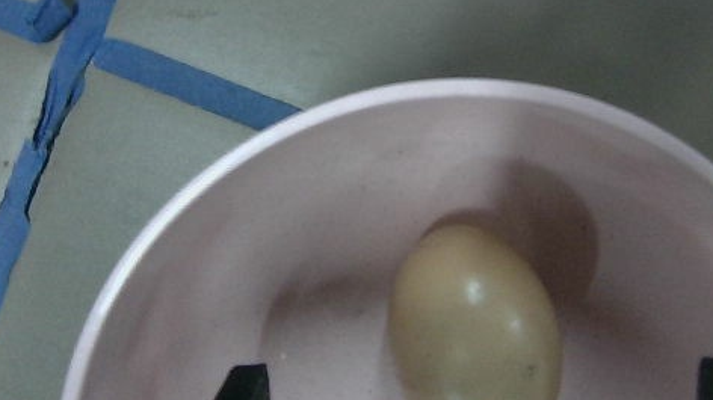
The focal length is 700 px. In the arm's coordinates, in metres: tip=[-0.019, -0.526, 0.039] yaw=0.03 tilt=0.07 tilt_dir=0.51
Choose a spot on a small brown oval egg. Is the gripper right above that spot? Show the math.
Small brown oval egg: at (472, 341)
Where the gripper would land: (475, 370)
Gap right in the image ≈ 0.000 m
Gap up in the image ≈ 0.007 m
Image right, in the arm's axes = (cos(yaw), sin(yaw)) = (cos(0.03), sin(0.03)) = (1.000, 0.030)
Image up, in the arm's axes = (-sin(yaw), cos(yaw)) = (-0.030, 1.000)
Move = gap right × image right + gap up × image up = 0.000 × (1.000, 0.030) + 0.007 × (-0.030, 1.000) = (0.000, 0.007) m
New position = tip + move = (-0.019, -0.526) + (0.000, 0.007) = (-0.019, -0.519) m
Length of the move = √(0.000² + 0.007²) = 0.007 m
Lined up (within 0.02 m)? 0.007 < 0.02, so yes
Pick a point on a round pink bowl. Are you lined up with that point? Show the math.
Round pink bowl: at (314, 218)
Where the gripper would land: (475, 370)
Gap right in the image ≈ -0.038 m
Gap up in the image ≈ 0.034 m
Image right, in the arm's axes = (cos(yaw), sin(yaw)) = (cos(0.03), sin(0.03)) = (1.000, 0.030)
Image up, in the arm's axes = (-sin(yaw), cos(yaw)) = (-0.030, 1.000)
Move = gap right × image right + gap up × image up = -0.038 × (1.000, 0.030) + 0.034 × (-0.030, 1.000) = (-0.039, 0.033) m
New position = tip + move = (-0.019, -0.526) + (-0.039, 0.033) = (-0.058, -0.493) m
Length of the move = √((-0.039)² + 0.033²) = 0.051 m
Lined up (within 0.02 m)? 0.051 ≥ 0.02, so no
